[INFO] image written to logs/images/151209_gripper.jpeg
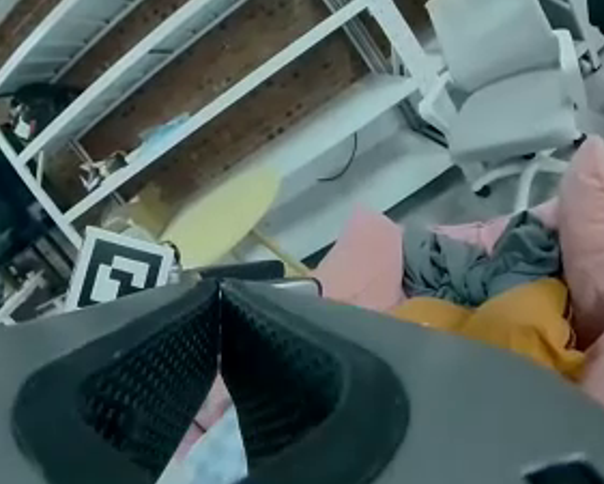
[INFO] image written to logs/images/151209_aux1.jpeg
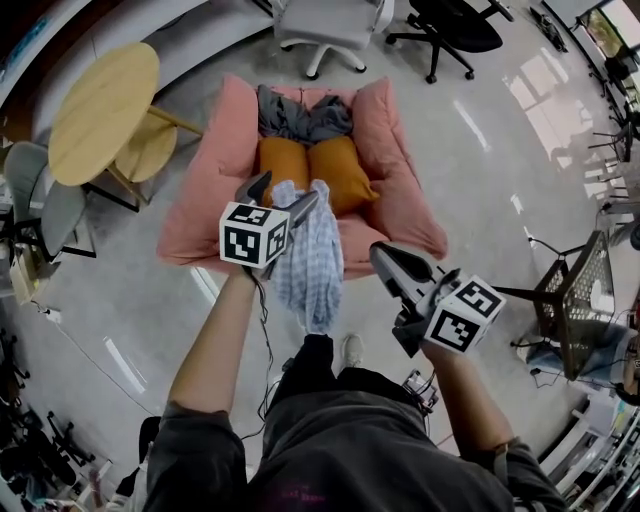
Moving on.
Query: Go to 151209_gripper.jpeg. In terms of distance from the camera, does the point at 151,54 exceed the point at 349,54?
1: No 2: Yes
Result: 1
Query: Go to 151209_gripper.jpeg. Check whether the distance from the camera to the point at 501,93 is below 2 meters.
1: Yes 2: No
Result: 1
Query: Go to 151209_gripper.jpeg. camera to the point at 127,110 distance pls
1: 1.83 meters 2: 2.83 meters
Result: 1
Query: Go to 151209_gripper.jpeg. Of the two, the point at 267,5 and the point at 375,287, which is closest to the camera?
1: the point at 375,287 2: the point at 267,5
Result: 1
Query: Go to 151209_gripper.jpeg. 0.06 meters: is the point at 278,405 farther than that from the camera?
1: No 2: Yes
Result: 2
